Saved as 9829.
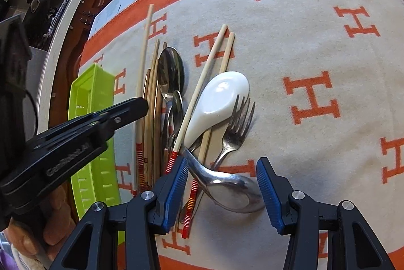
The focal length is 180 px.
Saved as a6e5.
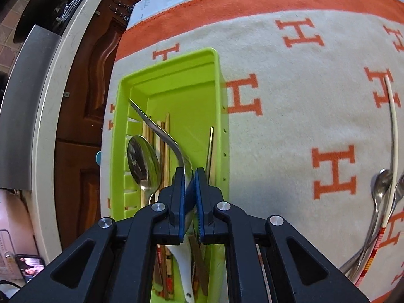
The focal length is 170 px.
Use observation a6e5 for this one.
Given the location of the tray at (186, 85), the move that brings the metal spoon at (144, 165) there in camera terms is 1.6 inches to the right, 3.3 inches up and 0.9 inches forward.
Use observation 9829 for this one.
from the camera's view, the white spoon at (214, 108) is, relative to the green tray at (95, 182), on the right.
